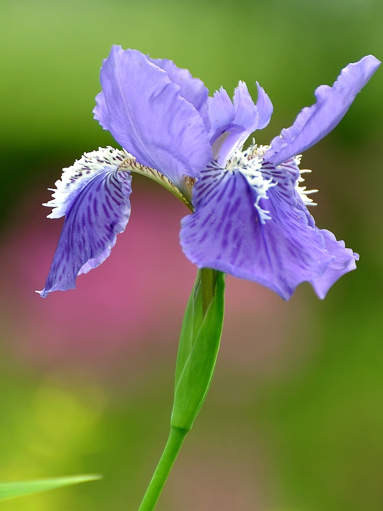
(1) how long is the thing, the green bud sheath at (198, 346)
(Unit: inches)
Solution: Approximately 1.9in
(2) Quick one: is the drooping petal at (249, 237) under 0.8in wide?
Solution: Nope
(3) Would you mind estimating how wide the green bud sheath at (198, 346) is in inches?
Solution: Approximately 0.5in
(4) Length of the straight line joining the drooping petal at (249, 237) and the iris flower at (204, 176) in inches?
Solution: Approximately 1.1in
